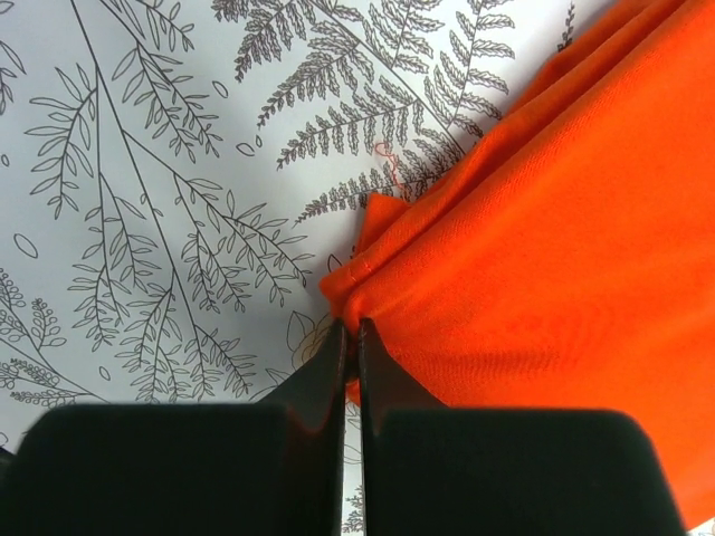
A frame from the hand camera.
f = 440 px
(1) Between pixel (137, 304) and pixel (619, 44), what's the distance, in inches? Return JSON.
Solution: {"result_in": 6.3}
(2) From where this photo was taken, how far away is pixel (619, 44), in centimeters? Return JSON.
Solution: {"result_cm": 11.9}
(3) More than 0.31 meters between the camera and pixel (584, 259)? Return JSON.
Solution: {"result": false}
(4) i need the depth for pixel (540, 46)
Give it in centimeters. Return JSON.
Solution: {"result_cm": 12.9}
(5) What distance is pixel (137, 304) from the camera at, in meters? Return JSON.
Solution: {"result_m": 0.137}
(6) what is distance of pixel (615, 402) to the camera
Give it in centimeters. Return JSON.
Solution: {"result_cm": 17.3}
